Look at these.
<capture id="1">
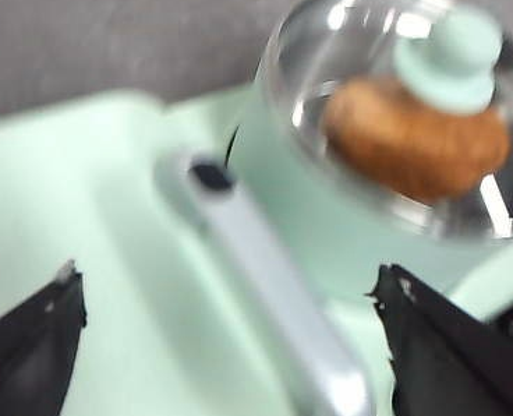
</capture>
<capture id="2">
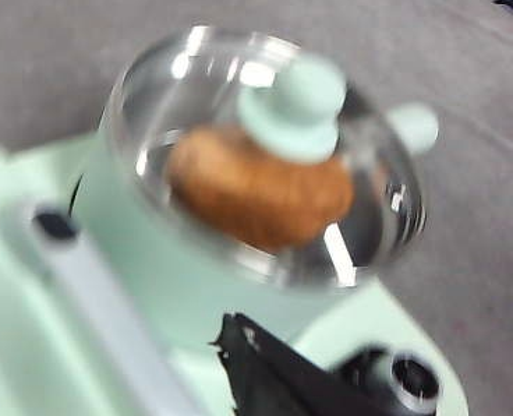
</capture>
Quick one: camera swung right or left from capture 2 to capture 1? left
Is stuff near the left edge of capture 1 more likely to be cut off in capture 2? yes
